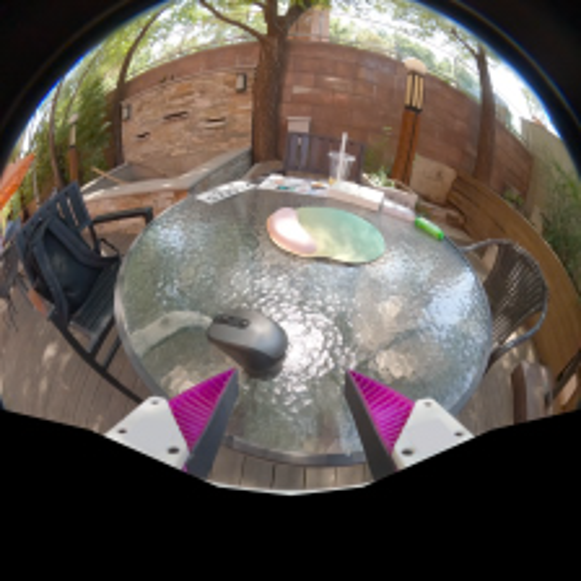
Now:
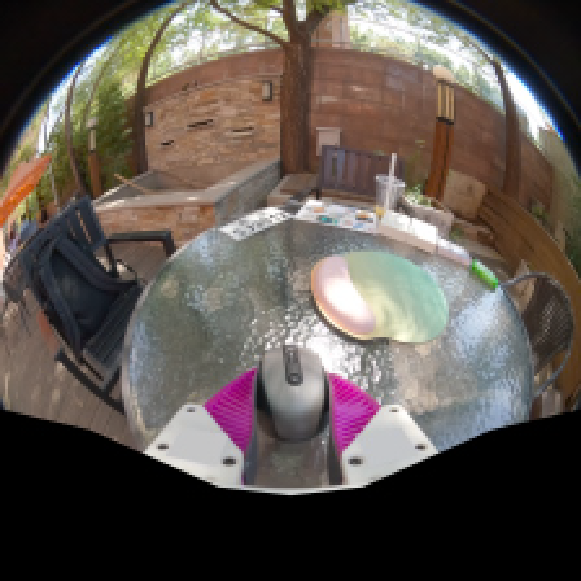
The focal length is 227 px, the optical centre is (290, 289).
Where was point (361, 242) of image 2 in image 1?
[313, 202]
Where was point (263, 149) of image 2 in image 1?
[234, 138]
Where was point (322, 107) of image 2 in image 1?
[294, 98]
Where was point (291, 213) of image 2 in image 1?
[255, 184]
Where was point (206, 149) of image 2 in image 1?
[180, 139]
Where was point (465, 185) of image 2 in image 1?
[434, 171]
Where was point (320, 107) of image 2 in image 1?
[292, 98]
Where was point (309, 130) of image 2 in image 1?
[280, 120]
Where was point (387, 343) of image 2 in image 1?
[327, 261]
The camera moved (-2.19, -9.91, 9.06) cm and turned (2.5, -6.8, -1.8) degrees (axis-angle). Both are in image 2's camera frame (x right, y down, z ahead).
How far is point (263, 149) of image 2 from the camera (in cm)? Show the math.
Same point in image 1: (234, 138)
Lens distortion: too large to triangulate
Depth: about 276.8 cm
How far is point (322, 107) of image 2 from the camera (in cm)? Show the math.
Same point in image 1: (294, 98)
Lens distortion: too large to triangulate
Depth: about 237.1 cm
